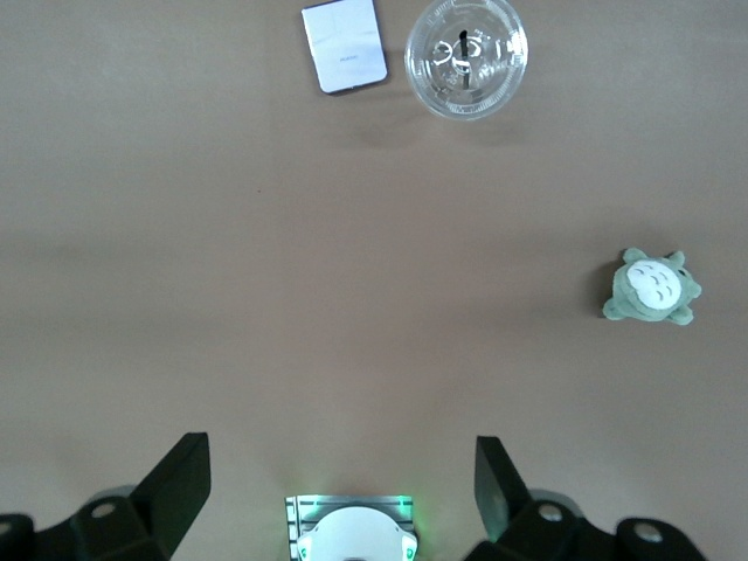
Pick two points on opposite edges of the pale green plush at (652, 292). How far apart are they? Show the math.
Physical span: about 7.3 cm
Endpoints: (651, 320), (655, 258)
Span in pixels = sqrt((655 - 651)^2 + (320 - 258)^2) = 62 px
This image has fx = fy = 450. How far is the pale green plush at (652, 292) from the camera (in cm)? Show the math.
Distance from the camera = focal length * physical span / span in pixels = 450 * 7.3 / 62 = 53.0 cm
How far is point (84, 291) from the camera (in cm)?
58.4
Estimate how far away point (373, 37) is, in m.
0.481
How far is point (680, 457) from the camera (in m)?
0.673
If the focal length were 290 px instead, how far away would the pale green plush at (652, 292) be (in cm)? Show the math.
Distance from the camera = focal length * physical span / span in pixels = 290 * 7.3 / 62 = 34.1 cm
